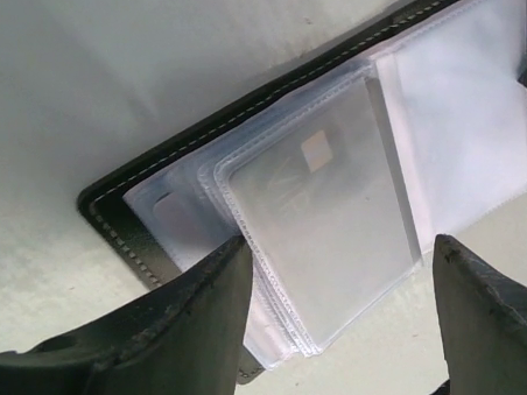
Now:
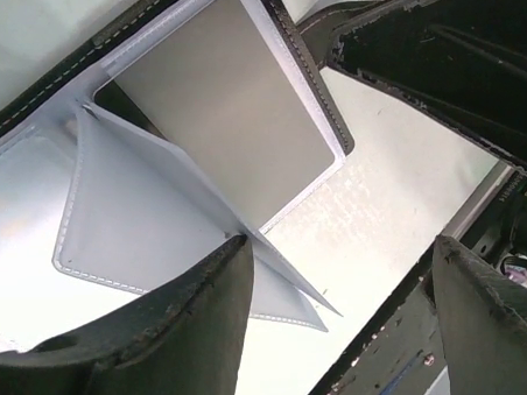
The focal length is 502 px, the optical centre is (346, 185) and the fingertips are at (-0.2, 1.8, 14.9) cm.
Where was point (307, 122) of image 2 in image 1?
[516, 137]
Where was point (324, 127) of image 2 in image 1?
out of view
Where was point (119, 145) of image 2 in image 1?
[376, 122]
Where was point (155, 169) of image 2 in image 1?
[386, 153]
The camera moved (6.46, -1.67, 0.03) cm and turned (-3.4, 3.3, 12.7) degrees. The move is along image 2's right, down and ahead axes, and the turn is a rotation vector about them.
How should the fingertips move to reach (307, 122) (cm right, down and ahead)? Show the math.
Same point in image 1: (516, 137)
Lens distortion: small
With the camera's turn undone = (516, 137) rotated by (3.4, -3.3, -12.7) degrees = (468, 75)
Parallax in x = 468 - 307 = 161 px
Pixels from centre = 468 - 346 = 122 px
Depth = (focal length * move right - pixels from centre * move ahead) / parallax = (502 * 6.46 - 122 * 0.03) / 161 = (3242.92 - 3.66) / 161 = 3239.26 / 161 = 20.1 cm
Right of the camera = (x - centre x) * depth / focal length = (307 - 346) * 20.1 / 502 = -1.6 cm
Down from the camera = (y - centre y) * depth / focal length = (122 - 185) * 20.1 / 502 = -2.5 cm
Offset = (right, down, depth) - fingertips = (-1.6, -2.5, 20.1) - (-0.2, 1.8, 14.9) = (-1.4, -4.3, 5.2) cm
If I closed now, would that point be between the fingertips? no
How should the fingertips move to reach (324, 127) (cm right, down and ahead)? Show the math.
Same point in image 1: out of view, so can't triangulate
Depth ≈ 20.9 cm
Right of the camera = (x - centre x) * depth / focal length = (324 - 346) * 20.9 / 502 = -0.9 cm
Down from the camera = (y - centre y) * depth / focal length = (127 - 185) * 20.9 / 502 = -2.4 cm
Offset = (right, down, depth) - fingertips = (-0.9, -2.4, 20.9) - (-0.2, 1.8, 14.9) = (-0.7, -4.2, 6.0) cm
If I closed now, would that point be between the fingertips? no
